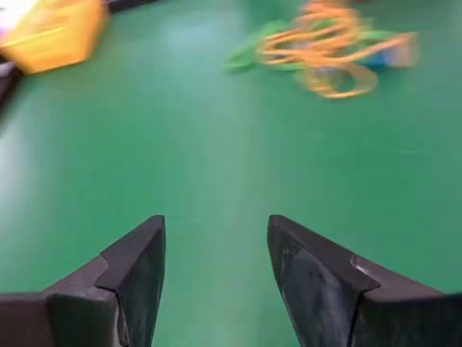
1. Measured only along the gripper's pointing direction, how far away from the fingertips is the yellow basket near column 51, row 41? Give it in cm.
About 34.7 cm.
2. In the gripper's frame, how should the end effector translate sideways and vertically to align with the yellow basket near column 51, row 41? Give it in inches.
Left: 7.5 in and up: 3.3 in.
